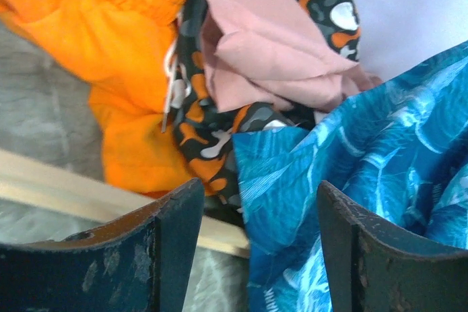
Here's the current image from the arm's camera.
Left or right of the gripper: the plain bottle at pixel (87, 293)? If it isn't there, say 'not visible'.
not visible
Where in the image do you see the blue garment, and how far from the camera (in inches)? If it isn't there, say 'not visible'.
(417, 157), 10.2 inches
